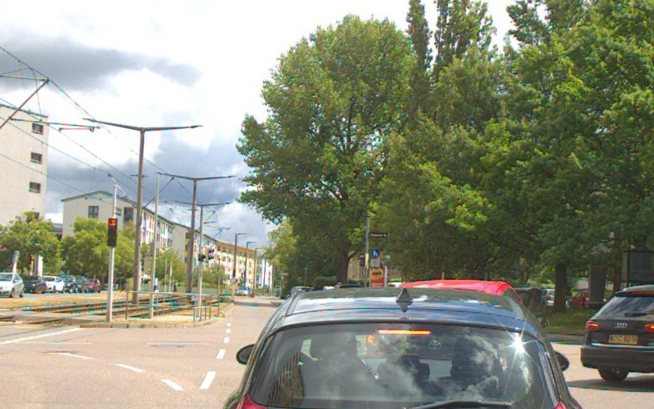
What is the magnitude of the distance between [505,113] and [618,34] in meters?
8.99

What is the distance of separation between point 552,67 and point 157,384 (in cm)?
2919

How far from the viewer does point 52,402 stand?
12.7 meters

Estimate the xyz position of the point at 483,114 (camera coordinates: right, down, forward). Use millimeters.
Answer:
(7225, -3967, 52080)

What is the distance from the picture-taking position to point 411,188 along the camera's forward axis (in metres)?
54.8

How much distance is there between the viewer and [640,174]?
144 ft

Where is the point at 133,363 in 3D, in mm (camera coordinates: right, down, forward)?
(-3310, 2590, 19143)

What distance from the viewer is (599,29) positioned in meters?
46.3

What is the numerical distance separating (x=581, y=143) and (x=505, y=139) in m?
10.2

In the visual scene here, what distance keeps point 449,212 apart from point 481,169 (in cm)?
1051

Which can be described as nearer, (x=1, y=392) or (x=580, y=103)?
(x=1, y=392)

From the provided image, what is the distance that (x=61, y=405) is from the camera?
1238 cm

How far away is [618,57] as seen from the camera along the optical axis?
122 ft

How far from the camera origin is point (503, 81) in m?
49.5

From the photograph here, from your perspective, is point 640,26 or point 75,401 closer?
point 75,401

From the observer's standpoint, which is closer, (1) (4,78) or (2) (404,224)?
(1) (4,78)

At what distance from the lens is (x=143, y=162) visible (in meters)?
63.3

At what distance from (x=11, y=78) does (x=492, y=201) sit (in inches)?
798

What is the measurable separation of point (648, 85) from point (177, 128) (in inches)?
1247

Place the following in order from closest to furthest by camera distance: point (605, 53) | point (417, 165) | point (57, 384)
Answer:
point (57, 384) → point (605, 53) → point (417, 165)

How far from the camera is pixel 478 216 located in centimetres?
4368

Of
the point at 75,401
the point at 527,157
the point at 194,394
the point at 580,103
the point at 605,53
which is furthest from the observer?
the point at 527,157

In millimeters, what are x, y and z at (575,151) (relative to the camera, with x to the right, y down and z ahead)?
(8415, -1717, 37942)
